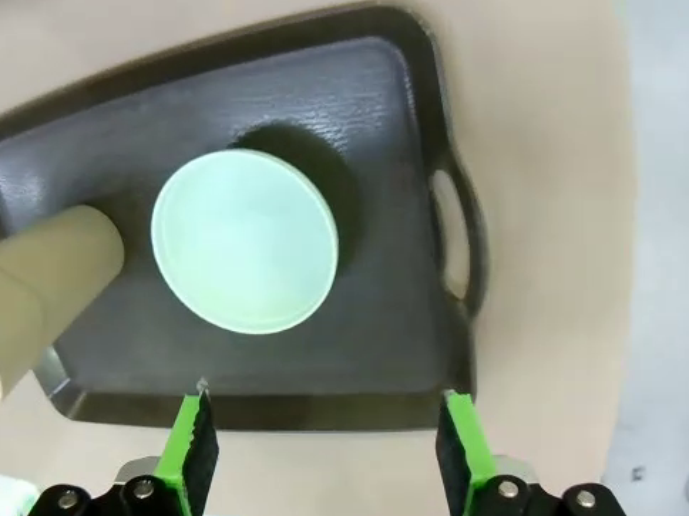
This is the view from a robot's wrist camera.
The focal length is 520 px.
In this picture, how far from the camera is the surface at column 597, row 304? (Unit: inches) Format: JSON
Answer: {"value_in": 13.0}
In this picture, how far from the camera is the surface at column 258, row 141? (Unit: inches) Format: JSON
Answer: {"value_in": 12.6}
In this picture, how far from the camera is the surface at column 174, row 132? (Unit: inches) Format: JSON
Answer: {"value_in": 12.8}
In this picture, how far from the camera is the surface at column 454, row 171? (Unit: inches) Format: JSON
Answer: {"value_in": 11.2}
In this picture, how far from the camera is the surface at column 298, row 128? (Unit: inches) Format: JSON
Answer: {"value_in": 12.3}
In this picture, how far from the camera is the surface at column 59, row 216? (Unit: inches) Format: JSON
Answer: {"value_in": 13.1}
